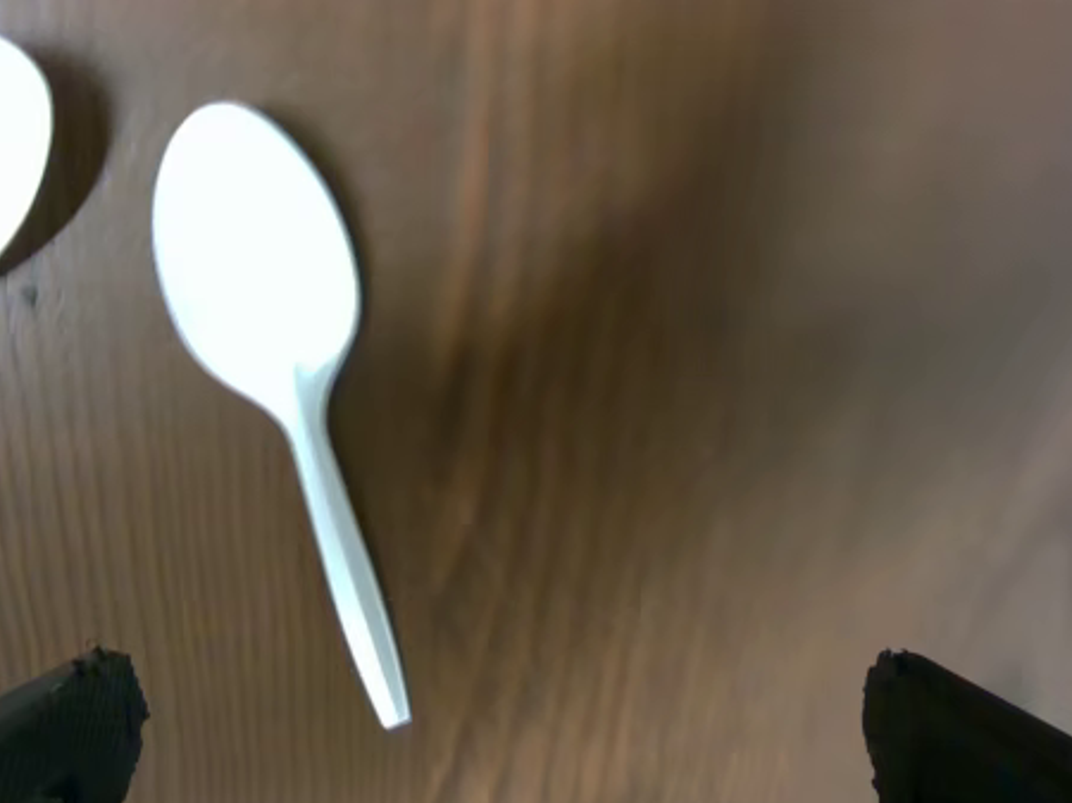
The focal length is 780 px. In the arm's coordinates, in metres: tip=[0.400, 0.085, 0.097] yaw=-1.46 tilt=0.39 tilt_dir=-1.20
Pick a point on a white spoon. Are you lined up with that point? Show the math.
White spoon: pixel (253, 244)
Spot straight below the gripper: (332, 420)
Offset right in the image ≈ -0.014 m
Offset up in the image ≈ 0.043 m
Image right, in the arm's axes = (cos(yaw), sin(yaw)) = (cos(-1.46), sin(-1.46)) = (0.111, -0.994)
Image up, in the arm's axes = (-sin(yaw), cos(yaw)) = (0.994, 0.111)
Move = offset right × image right + offset up × image up = -0.014 × (0.111, -0.994) + 0.043 × (0.994, 0.111) = (0.041, 0.019) m
Target = tip + move = (0.400, 0.085) + (0.041, 0.019) = (0.441, 0.104) m
Length of the move = √(0.041² + 0.019²) = 0.045 m
Lined up (within 0.02 m)? 0.045 ≥ 0.02, so no
